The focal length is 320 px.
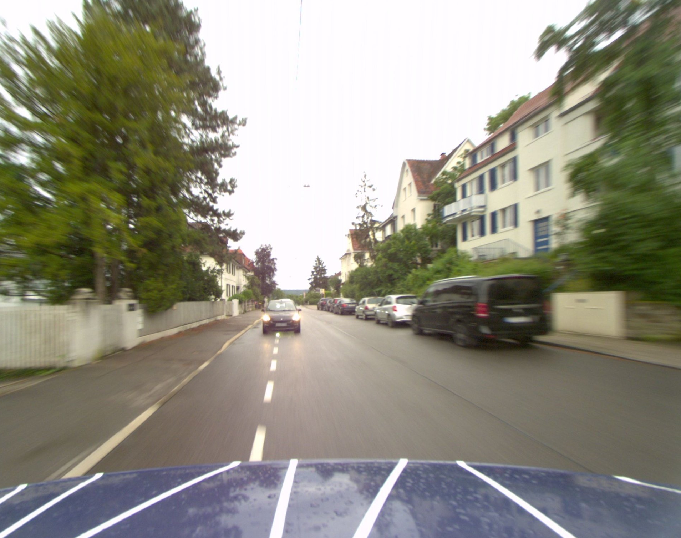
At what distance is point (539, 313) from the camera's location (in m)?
8.50

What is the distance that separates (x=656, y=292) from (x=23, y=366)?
1493cm

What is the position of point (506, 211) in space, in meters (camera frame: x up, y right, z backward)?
(3.66, 10.62, -23.72)

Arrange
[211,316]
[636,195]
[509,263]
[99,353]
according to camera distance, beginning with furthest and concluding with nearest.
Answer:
[211,316]
[509,263]
[636,195]
[99,353]

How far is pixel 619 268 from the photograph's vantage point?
974 centimetres

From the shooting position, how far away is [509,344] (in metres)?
9.72

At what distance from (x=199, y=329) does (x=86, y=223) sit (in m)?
8.84

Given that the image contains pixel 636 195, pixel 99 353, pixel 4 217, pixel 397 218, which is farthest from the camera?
pixel 397 218

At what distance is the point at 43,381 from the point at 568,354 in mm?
11461

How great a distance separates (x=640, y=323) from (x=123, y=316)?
43.4ft

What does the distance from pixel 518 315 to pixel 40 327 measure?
34.9 ft

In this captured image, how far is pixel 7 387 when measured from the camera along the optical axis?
5.66 meters

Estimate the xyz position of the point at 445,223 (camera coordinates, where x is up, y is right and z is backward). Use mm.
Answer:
(3776, 8638, -29958)

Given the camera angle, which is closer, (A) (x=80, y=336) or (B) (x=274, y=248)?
(A) (x=80, y=336)

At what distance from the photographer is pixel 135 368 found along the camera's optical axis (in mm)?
6727

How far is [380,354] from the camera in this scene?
875 cm

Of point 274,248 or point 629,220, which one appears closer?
point 629,220

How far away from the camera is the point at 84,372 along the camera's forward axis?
5.99 m

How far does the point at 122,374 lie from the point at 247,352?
12.1ft

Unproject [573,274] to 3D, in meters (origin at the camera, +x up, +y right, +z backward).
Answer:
(-0.27, 7.81, -12.48)

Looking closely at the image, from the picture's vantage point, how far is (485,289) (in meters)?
8.49

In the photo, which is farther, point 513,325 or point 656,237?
point 656,237

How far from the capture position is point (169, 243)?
969cm
